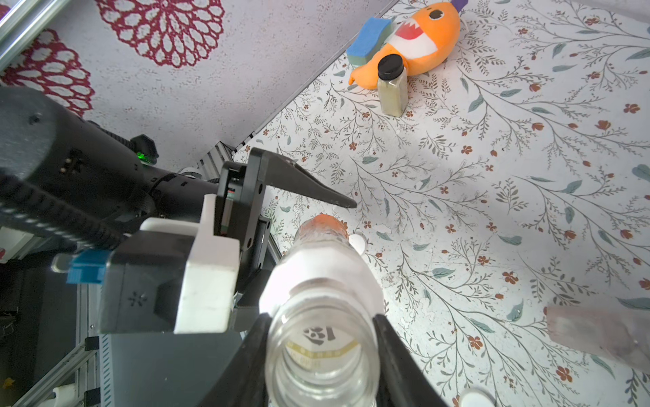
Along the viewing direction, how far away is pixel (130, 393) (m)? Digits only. 0.480
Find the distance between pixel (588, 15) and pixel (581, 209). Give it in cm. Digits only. 34.1
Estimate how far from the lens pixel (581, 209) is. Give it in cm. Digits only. 31.0
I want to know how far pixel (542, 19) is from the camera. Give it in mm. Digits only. 423
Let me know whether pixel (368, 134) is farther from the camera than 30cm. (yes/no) Yes
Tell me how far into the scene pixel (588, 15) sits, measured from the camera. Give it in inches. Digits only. 15.6
